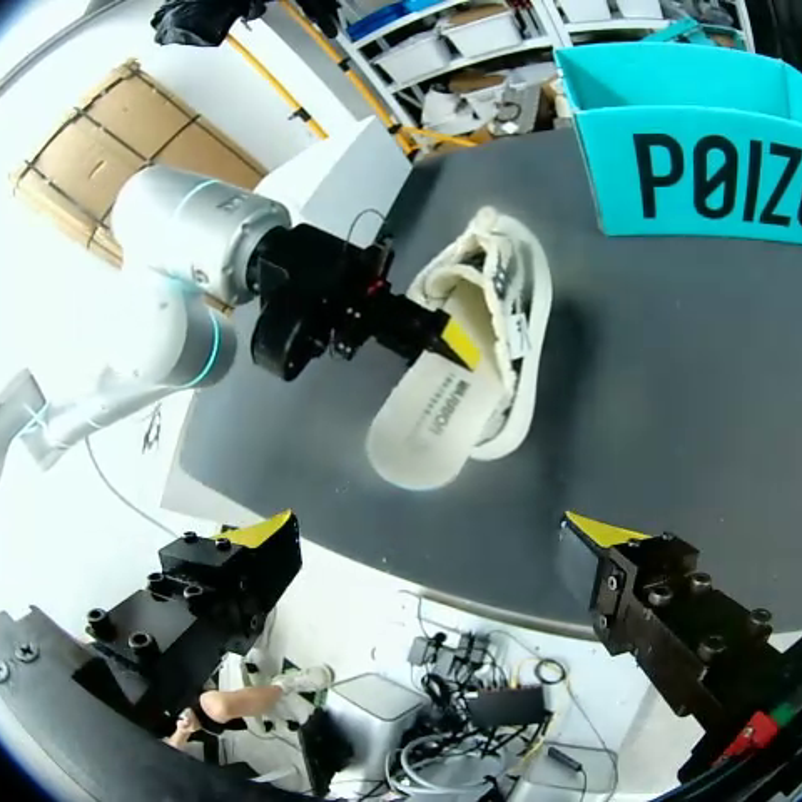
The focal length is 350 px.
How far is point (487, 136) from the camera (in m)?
1.744
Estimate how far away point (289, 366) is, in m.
0.220
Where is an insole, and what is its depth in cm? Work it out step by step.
Pixel: (426, 426)
Edge pixels: (408, 369), (488, 417)
Size in pixels = √((488 − 408)² + (417 − 369)²) = 93 px
Actual size ≈ 6.8 cm
Distance = focal length × actual size ÷ size in pixels = 350 × 6.8 ÷ 93 = 25.6 cm
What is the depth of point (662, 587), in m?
0.055
